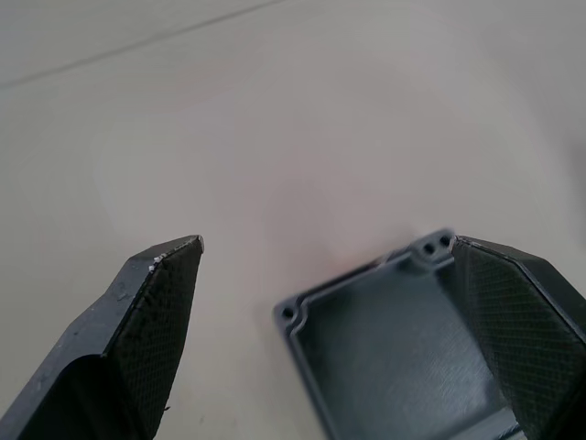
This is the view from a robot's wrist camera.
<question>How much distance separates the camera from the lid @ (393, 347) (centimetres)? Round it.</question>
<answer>About 14 cm from the camera.</answer>
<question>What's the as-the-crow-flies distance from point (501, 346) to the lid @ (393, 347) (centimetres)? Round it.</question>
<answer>7 cm or so.</answer>
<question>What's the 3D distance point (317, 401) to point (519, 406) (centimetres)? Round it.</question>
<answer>roughly 7 cm</answer>
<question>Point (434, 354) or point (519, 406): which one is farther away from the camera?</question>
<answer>Point (434, 354) sits farther back.</answer>
